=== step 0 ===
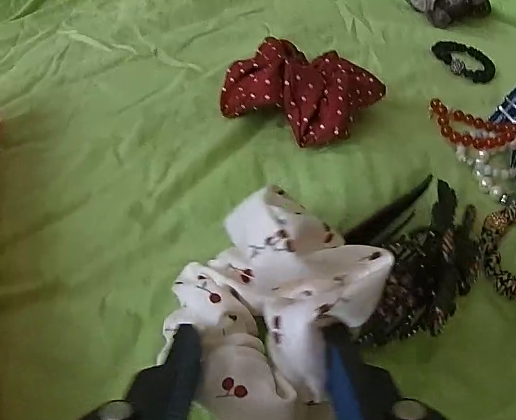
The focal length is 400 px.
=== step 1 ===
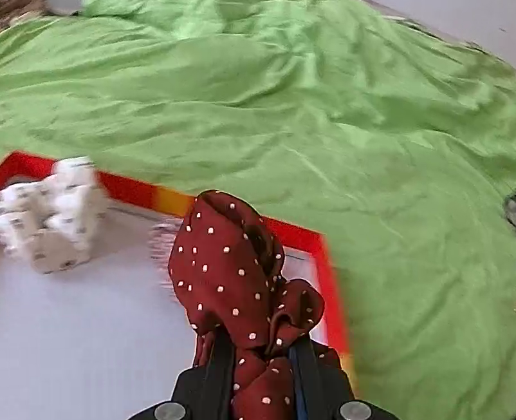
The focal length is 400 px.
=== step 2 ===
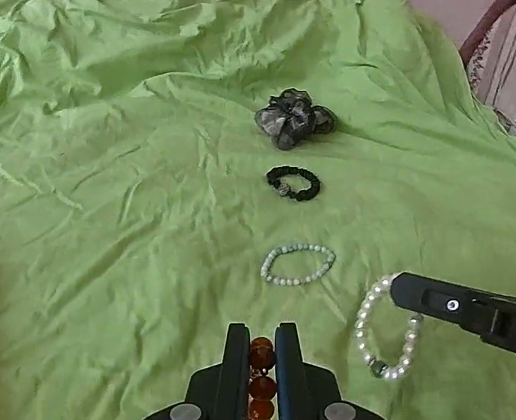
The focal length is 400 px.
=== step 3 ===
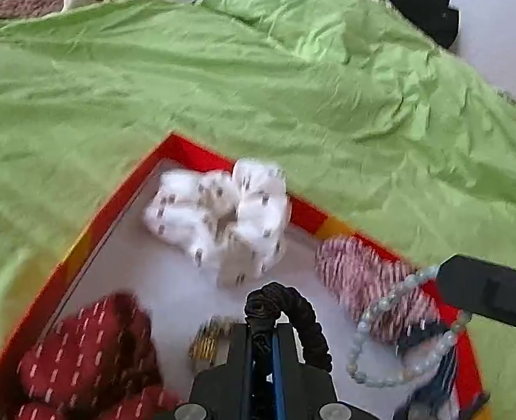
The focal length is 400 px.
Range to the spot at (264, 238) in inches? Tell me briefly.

Approximately 8 in.

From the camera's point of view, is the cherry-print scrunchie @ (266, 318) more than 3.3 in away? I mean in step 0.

Yes

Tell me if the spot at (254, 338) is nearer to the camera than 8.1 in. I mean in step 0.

Yes

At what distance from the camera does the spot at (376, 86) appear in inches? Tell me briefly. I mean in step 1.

Looks like 22 in.

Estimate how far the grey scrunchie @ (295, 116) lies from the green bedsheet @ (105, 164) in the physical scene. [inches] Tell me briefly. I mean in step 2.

Just about 10 in.

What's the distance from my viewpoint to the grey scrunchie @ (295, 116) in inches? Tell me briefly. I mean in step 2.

I'd say 20 in.

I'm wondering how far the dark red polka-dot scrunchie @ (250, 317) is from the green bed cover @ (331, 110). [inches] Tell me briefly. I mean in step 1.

I get 20 in.

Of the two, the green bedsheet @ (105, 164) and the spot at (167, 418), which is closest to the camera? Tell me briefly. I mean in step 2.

That would be the spot at (167, 418).

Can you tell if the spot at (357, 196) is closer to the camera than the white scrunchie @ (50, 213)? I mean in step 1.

No

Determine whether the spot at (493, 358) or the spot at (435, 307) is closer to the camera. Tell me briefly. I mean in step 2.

Closer: the spot at (435, 307)

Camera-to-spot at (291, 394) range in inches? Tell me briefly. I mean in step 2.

That's 3 in.

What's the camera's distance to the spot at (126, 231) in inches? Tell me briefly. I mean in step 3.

About 8 in from the camera.

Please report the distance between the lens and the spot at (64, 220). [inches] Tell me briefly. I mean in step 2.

Around 14 in.

